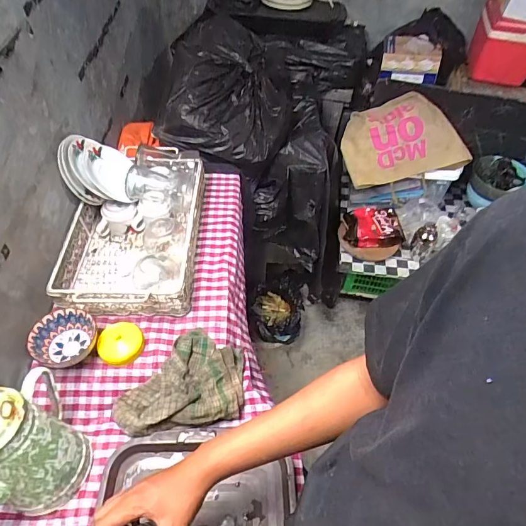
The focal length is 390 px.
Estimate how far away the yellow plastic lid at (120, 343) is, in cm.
73.6
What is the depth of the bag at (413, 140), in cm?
132.8
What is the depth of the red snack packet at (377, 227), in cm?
138.1
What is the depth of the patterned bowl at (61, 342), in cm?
72.1
